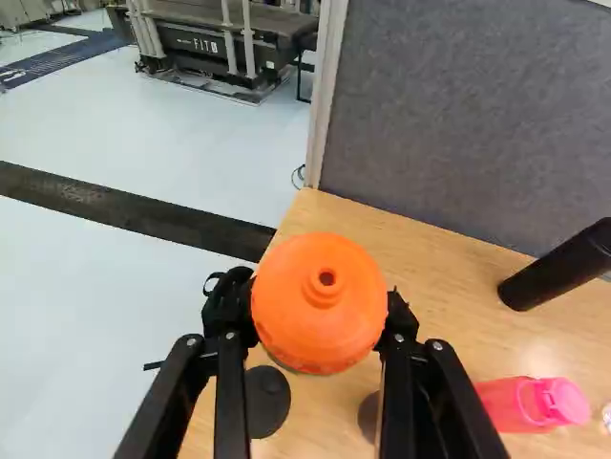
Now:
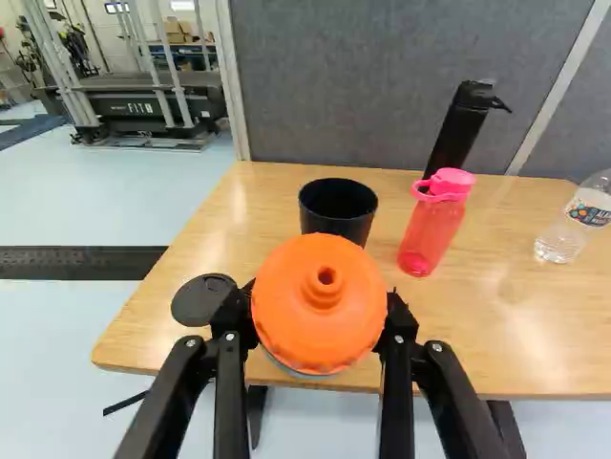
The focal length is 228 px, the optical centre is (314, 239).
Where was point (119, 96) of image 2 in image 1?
[187, 28]
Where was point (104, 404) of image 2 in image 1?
[145, 361]
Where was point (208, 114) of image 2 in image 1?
[273, 65]
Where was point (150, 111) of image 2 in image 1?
[215, 51]
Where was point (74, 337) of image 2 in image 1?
[128, 288]
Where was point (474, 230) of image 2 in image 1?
[547, 368]
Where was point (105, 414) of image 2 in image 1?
[145, 369]
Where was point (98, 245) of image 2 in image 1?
[153, 198]
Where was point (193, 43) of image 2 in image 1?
out of view
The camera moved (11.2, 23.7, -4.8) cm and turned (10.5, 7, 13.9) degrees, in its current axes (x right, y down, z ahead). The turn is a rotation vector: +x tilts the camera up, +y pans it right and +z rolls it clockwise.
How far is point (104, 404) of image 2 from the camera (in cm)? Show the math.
In image 1: (145, 361)
Lens distortion: too large to triangulate
Estimated depth ≈ 80.3 cm
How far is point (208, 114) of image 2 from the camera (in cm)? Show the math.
In image 1: (273, 65)
Lens distortion: small
Without the rotation = (273, 65) rotated by (-10.5, -7, -13.9) degrees = (216, 135)
Shift in y = 135 − 114 = 21 px
Pixels from centre = 135 − 239 = -104 px
Depth = (focal length × move down − pixels from centre × move ahead) / shift = (228 × 23.7 − (-104) × (-4.8)) / 21 = (5403.6 − 499.2) / 21 = 4904.4 / 21 = 233.5 cm
